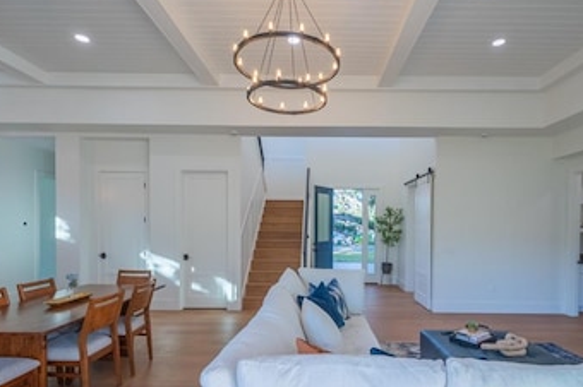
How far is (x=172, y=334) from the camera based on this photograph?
197 inches

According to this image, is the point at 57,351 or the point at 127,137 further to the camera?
the point at 127,137

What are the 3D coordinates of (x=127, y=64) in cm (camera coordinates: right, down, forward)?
(-203, -157, 543)

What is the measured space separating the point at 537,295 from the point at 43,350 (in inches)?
257

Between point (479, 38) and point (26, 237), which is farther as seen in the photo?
point (26, 237)

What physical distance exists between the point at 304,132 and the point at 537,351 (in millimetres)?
4342

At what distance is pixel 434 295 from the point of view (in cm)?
615

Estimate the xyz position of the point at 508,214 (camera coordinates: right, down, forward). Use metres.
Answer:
(3.51, 0.38, 6.21)

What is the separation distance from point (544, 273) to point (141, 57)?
6.57m

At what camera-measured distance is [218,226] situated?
658 centimetres

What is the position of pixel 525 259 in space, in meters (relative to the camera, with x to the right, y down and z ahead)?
(3.77, 1.09, 6.11)

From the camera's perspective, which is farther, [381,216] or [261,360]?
[381,216]

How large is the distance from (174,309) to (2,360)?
3800mm

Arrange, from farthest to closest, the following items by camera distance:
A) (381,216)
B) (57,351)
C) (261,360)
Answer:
(381,216) → (57,351) → (261,360)

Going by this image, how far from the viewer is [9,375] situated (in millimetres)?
2538

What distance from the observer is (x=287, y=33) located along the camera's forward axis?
300cm

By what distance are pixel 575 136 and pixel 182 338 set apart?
19.9ft

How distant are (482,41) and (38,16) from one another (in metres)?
4.52

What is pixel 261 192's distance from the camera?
8.88 metres

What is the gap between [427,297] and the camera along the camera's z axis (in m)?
6.53

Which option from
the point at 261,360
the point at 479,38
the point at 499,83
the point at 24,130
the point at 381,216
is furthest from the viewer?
the point at 381,216

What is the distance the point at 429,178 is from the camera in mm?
6878

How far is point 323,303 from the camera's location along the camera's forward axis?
3.36m
